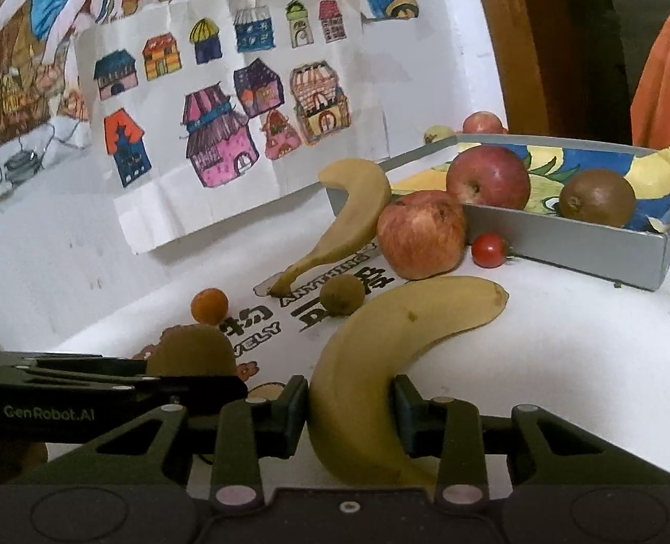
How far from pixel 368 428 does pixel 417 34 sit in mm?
598

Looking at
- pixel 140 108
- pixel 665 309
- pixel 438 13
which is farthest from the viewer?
pixel 438 13

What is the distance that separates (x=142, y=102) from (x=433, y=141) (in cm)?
40.5

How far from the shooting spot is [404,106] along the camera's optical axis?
536mm

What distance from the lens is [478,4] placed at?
49.8 centimetres

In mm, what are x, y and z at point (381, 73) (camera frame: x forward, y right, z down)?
(499, 64, -285)

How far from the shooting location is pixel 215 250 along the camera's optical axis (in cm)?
42.6

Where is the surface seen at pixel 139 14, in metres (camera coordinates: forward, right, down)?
(0.302, -0.208, -0.275)

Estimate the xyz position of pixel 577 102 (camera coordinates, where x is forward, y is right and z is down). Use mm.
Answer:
(578, 457, -332)

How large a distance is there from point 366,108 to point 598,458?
20.07 inches

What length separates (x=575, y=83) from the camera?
56.3cm

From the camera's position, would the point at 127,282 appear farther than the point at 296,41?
No

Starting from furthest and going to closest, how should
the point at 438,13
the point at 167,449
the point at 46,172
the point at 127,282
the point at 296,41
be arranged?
the point at 438,13
the point at 296,41
the point at 127,282
the point at 46,172
the point at 167,449

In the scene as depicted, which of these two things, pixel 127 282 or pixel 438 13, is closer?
pixel 127 282

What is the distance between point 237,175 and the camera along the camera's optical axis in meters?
0.415

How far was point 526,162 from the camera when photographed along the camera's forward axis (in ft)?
1.450

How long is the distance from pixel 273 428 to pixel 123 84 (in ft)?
1.271

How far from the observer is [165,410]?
0.277 ft

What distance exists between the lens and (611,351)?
6.13 inches

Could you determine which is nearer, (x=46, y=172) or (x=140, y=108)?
(x=46, y=172)

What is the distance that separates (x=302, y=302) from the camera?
289 mm

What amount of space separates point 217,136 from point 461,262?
29.1 cm

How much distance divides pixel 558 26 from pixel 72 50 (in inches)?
28.72
